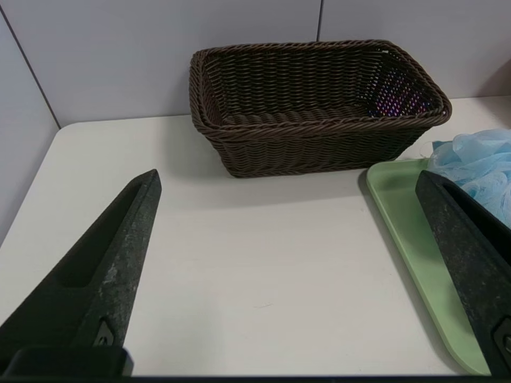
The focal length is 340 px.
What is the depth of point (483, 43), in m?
0.522
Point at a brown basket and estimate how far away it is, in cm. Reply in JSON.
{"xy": [306, 107], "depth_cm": 54.6}
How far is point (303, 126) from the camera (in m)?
0.357
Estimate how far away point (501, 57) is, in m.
0.542
